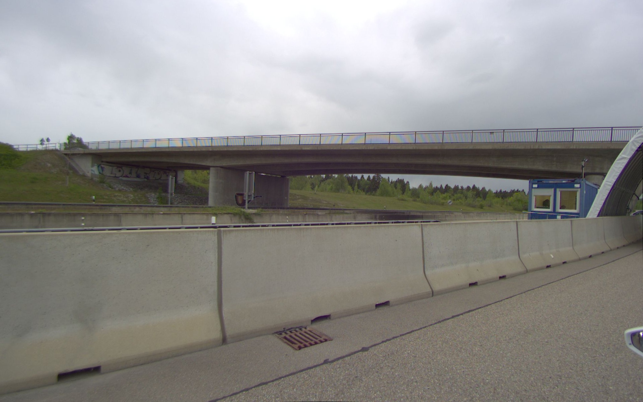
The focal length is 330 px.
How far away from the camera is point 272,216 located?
26.3 m

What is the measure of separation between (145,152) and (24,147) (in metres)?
28.1

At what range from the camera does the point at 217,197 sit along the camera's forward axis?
43389mm

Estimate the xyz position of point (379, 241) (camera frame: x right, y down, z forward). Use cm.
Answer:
(86, 56, 504)

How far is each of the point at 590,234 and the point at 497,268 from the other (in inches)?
266

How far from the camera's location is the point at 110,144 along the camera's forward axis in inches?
1949

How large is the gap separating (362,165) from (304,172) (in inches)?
460

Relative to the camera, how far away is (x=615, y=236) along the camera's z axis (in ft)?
43.8

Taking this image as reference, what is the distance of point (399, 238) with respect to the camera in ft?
17.5

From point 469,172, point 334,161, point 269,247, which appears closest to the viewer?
point 269,247

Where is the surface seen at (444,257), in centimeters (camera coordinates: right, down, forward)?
(220, 94, 599)

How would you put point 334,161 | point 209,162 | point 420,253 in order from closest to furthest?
point 420,253 < point 334,161 < point 209,162

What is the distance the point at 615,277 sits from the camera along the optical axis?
698 cm

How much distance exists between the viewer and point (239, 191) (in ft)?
150

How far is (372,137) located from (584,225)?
78.8 ft

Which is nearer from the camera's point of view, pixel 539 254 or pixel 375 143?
pixel 539 254

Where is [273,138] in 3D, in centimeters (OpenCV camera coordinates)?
(-576, -722, 3794)

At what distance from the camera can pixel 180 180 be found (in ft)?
204

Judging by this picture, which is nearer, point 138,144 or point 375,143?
point 375,143

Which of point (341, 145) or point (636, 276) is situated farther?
point (341, 145)

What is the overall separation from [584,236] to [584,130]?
71.0ft

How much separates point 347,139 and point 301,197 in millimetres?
36269

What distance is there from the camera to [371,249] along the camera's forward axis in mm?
4942
